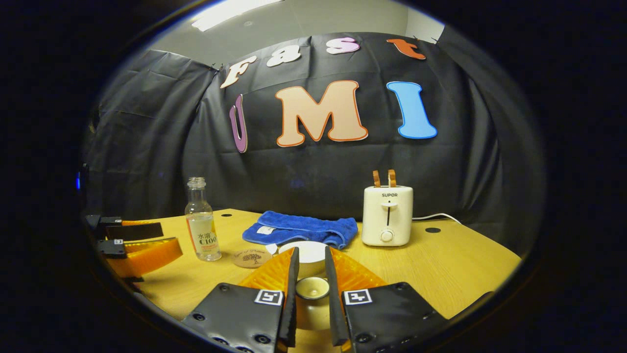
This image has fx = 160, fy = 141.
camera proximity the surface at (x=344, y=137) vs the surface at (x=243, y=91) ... The surface at (x=344, y=137).
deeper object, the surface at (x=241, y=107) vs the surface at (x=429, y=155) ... The surface at (x=241, y=107).
